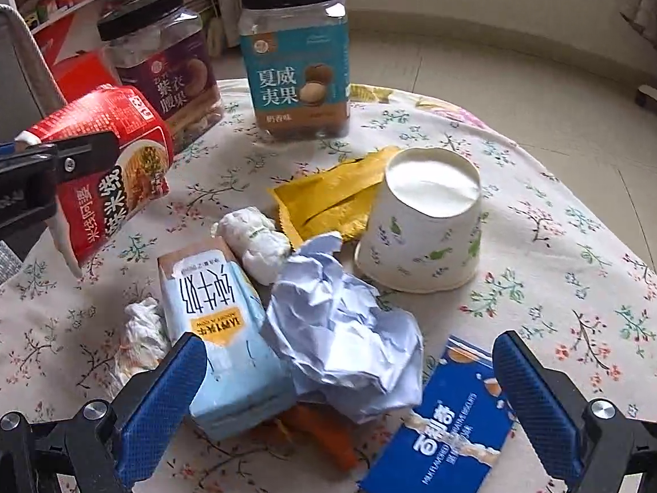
From this photo, how wide is the white paper cup @ (419, 243)? (Unit: m) No need to be exact. 0.07 meters
If I drew a straight line from the blue packet @ (444, 446) to the white paper cup @ (419, 243), how long would it be? (Unit: m) No need to be exact. 0.11 meters
